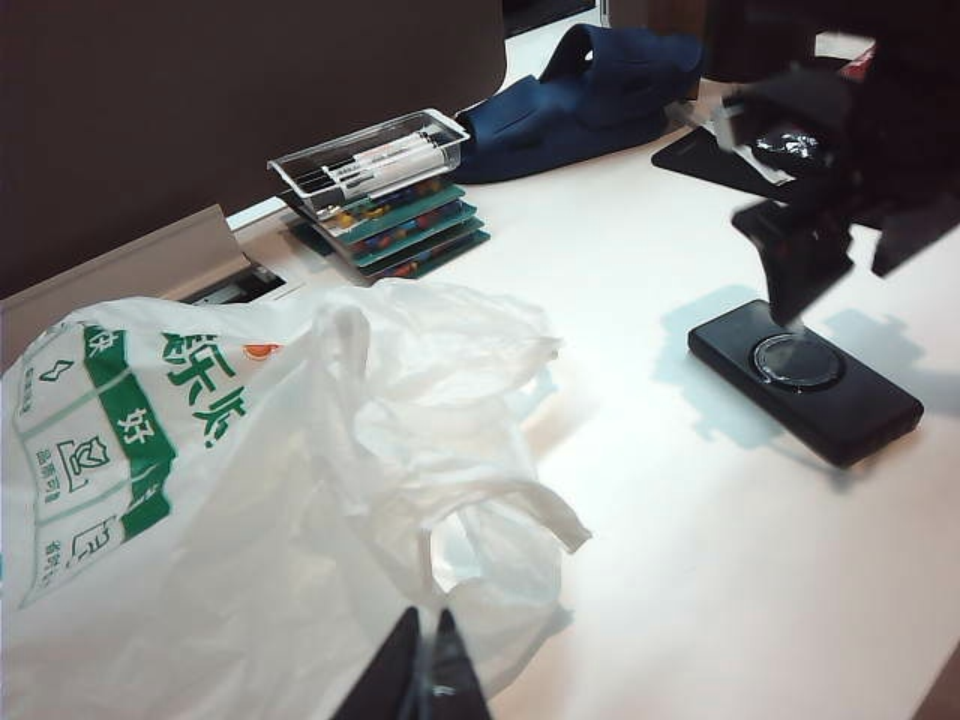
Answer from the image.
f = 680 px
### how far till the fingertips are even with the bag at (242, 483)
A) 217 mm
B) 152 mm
B) 152 mm

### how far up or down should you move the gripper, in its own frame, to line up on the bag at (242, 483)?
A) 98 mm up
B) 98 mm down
B) 98 mm down

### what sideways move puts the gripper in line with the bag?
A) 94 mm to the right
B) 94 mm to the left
B) 94 mm to the left

